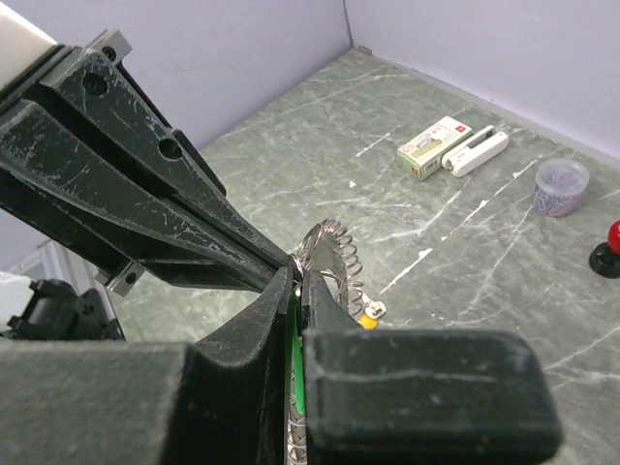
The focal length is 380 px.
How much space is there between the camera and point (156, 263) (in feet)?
0.600

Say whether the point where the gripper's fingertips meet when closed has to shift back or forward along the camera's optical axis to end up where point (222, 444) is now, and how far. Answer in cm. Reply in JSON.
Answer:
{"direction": "back", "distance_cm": 10.9}

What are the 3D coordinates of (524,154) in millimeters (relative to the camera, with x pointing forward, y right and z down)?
(591, 324, -118)

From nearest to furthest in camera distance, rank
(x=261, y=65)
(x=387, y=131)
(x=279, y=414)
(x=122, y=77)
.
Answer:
(x=279, y=414), (x=122, y=77), (x=387, y=131), (x=261, y=65)

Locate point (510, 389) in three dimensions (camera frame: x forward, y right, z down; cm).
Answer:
(3.1, 1.6, 1.3)

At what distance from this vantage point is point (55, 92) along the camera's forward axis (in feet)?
0.414

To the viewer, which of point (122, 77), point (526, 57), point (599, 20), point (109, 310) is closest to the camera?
point (122, 77)

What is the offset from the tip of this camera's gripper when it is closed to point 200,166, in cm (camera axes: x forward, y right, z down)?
(2.1, -4.9, -4.5)

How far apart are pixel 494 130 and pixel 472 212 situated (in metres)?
0.152

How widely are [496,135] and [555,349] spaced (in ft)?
1.077

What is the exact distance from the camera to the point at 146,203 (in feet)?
0.470

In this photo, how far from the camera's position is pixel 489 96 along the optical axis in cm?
68.3

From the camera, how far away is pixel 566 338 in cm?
43.0

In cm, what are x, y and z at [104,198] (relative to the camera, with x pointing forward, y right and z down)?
(13.6, -7.7, -1.1)

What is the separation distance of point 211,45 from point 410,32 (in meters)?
0.386

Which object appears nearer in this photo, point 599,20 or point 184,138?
point 184,138

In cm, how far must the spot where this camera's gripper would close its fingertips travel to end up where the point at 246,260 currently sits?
2.6

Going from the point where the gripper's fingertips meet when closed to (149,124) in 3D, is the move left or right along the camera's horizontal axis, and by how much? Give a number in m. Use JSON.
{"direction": "left", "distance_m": 0.061}

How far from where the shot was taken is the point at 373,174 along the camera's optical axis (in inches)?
25.36

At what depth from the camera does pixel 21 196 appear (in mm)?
136

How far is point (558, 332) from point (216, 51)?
727 millimetres

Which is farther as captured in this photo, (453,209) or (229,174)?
(229,174)

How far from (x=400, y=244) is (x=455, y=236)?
7.8cm

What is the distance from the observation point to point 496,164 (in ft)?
1.947

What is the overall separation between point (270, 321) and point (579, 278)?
19.78 inches

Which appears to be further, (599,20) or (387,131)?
(387,131)

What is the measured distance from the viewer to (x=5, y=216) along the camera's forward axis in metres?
0.685
